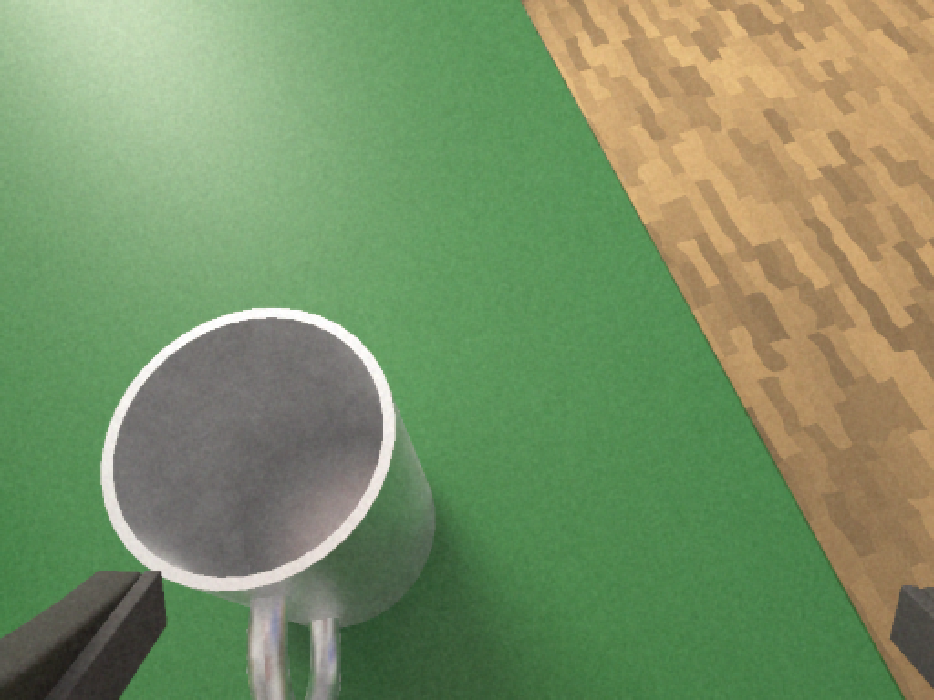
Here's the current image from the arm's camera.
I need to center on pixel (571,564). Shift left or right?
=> Right
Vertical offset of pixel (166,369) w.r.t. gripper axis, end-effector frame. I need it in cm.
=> 0.4 cm up
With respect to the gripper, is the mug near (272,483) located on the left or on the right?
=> Left
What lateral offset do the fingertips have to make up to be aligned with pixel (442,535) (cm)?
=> 1.9 cm to the left
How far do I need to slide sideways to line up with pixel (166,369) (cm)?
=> 9.3 cm to the left
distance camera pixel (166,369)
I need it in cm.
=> 19.1 cm
